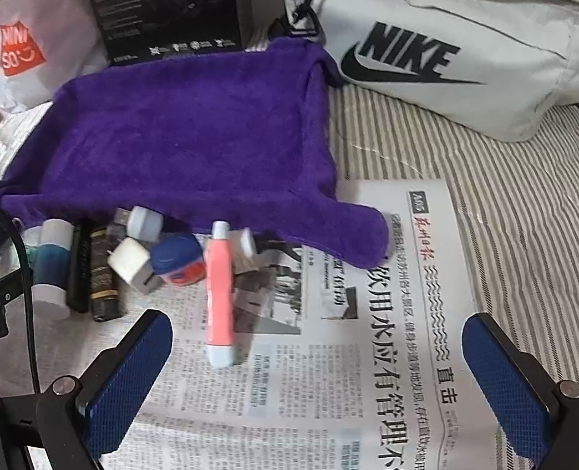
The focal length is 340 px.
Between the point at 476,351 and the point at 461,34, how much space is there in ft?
0.867

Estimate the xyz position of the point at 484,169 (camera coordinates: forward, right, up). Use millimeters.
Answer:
(271, 177, 58)

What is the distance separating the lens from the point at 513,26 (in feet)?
0.671

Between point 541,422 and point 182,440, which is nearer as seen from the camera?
point 541,422

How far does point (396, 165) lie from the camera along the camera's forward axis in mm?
279

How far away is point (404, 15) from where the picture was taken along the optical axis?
0.805 feet

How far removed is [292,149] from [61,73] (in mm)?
380

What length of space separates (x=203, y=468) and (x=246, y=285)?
0.126 meters

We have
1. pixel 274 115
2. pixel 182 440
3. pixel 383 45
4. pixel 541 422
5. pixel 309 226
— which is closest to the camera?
pixel 541 422

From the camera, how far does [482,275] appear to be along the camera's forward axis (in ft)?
0.714

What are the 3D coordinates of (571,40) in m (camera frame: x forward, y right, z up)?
(0.179, 0.237, 0.164)

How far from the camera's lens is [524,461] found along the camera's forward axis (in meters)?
0.141

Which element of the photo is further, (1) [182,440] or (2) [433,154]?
(2) [433,154]

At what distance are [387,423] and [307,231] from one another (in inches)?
5.22

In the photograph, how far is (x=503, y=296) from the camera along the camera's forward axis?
20.7 cm

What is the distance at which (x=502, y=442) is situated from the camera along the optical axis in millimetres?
151

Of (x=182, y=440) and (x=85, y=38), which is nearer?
(x=182, y=440)

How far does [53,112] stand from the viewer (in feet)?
1.077

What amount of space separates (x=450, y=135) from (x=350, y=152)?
10.7 cm

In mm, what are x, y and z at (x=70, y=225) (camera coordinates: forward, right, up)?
(242, -183, 5)

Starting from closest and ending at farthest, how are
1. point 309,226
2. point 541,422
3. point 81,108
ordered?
point 541,422, point 309,226, point 81,108

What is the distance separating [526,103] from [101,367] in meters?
0.345

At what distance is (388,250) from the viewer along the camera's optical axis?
9.13 inches
